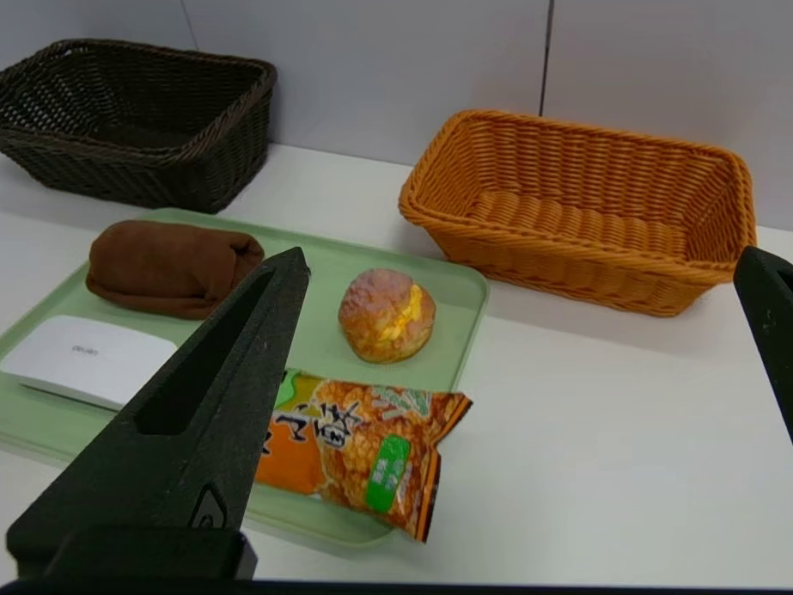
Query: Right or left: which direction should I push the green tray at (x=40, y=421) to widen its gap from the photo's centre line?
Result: Left
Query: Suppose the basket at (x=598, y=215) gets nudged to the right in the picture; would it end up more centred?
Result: No
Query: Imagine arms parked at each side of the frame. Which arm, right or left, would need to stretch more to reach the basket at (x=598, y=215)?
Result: Left
